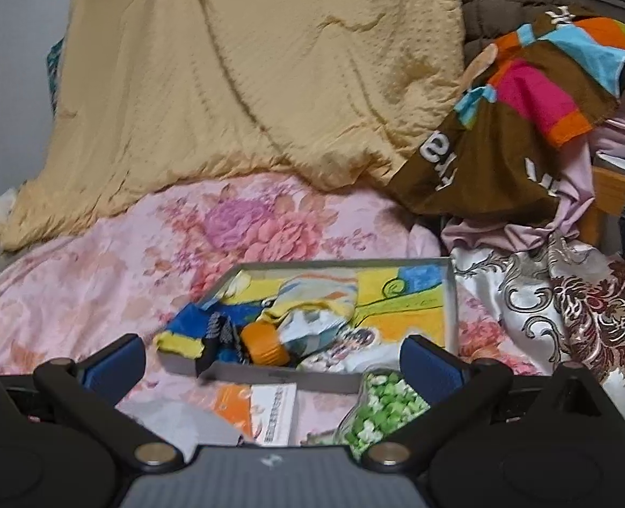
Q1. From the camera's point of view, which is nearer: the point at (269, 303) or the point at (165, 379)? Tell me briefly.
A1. The point at (165, 379) is closer.

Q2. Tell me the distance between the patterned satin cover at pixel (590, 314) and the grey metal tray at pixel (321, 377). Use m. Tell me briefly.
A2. Looks like 0.279 m.

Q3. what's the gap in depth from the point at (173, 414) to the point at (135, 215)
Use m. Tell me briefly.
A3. Depth difference is 0.461 m.

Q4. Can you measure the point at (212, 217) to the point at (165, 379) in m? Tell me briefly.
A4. Straight line: 0.367 m.

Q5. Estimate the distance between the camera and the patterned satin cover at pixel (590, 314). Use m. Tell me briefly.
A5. Around 0.316 m.

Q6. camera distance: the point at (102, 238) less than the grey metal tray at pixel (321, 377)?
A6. No

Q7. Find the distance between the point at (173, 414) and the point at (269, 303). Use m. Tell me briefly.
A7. Roughly 0.306 m in a straight line.

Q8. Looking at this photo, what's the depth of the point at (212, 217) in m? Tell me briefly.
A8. Close to 0.737 m.

